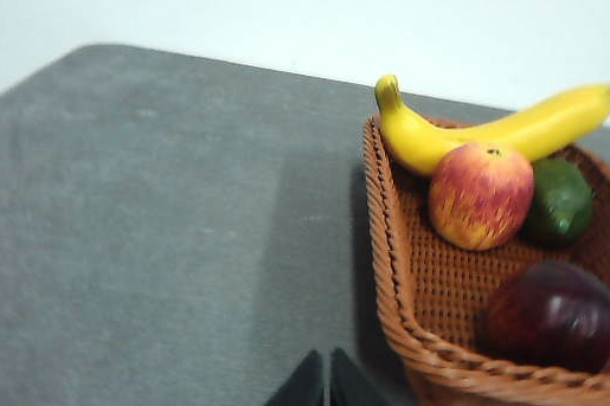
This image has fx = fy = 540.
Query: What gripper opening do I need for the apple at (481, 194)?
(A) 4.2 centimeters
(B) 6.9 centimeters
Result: B
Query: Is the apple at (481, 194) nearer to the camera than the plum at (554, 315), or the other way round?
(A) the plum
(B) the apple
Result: A
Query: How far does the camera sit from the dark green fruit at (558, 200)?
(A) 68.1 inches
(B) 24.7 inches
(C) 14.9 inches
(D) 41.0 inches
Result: C
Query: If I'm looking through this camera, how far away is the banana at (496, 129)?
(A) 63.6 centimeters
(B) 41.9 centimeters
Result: B
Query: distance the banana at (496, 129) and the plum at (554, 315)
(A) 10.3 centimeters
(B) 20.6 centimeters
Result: B
